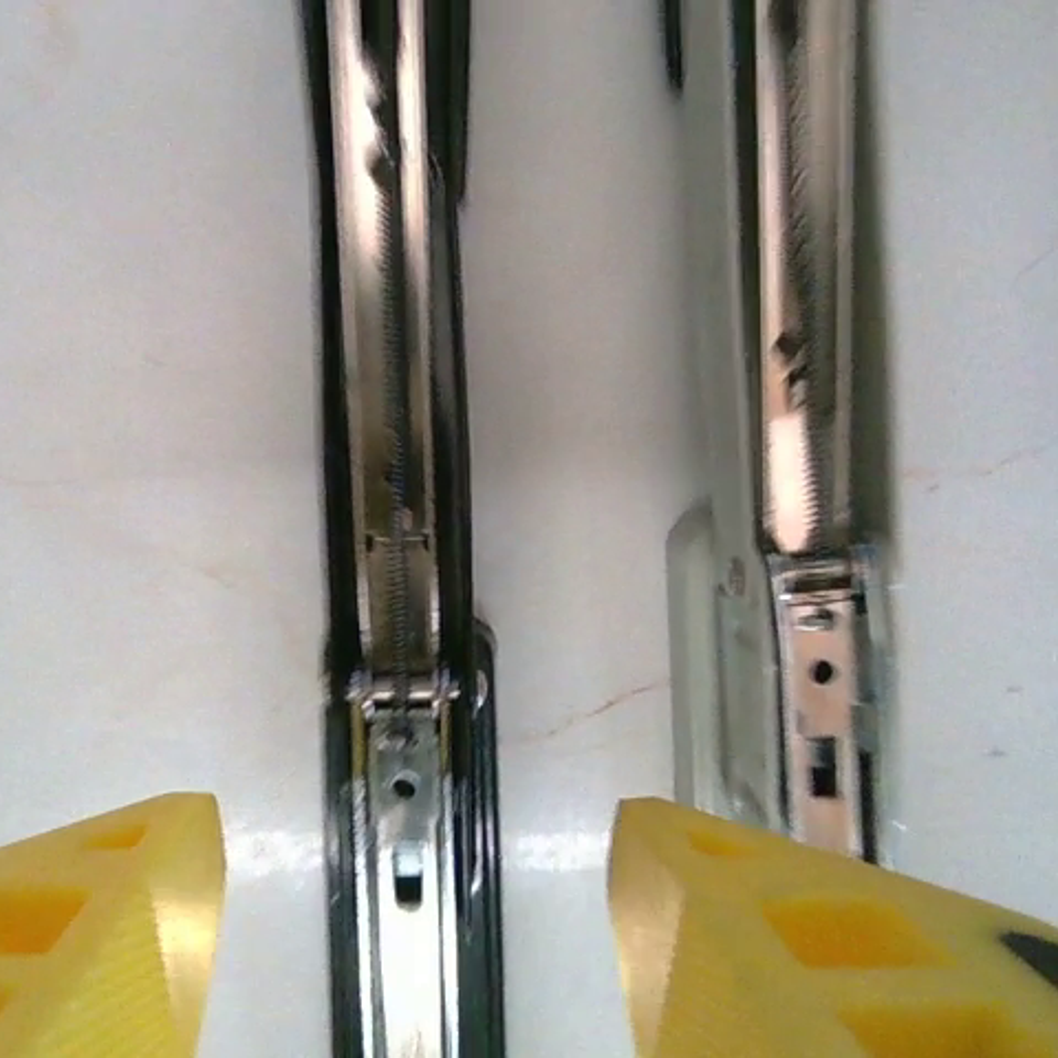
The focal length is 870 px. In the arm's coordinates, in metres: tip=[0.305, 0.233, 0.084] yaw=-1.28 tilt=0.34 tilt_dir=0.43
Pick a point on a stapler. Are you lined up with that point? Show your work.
Stapler: at (393, 441)
Spot straight below the gripper: (431, 703)
Gap right in the picture ≈ -0.006 m
Gap up in the picture ≈ 0.040 m
Picture right, in the arm's axes = (cos(yaw), sin(yaw)) = (cos(-1.28), sin(-1.28)) = (0.287, -0.958)
Picture up, in the arm's axes = (-sin(yaw), cos(yaw)) = (0.958, 0.287)
Move = gap right × picture right + gap up × picture up = -0.006 × (0.287, -0.958) + 0.040 × (0.958, 0.287) = (0.037, 0.017) m
New position = tip + move = (0.305, 0.233) + (0.037, 0.017) = (0.342, 0.250) m
Length of the move = √(0.037² + 0.017²) = 0.041 m
Lined up (within 0.02 m)? 0.041 ≥ 0.02, so no
